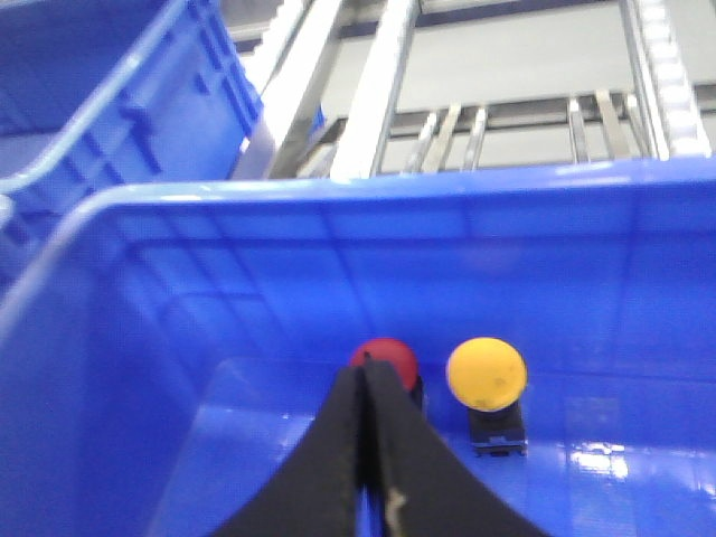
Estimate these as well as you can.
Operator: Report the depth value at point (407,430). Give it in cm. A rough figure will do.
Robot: about 9 centimetres
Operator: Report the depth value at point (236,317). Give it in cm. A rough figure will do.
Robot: about 37 centimetres
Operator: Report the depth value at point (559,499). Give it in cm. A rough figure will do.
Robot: about 30 centimetres
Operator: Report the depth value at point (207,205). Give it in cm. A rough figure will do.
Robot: about 29 centimetres
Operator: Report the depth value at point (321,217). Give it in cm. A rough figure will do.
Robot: about 28 centimetres
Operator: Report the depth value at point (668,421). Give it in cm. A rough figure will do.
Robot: about 32 centimetres
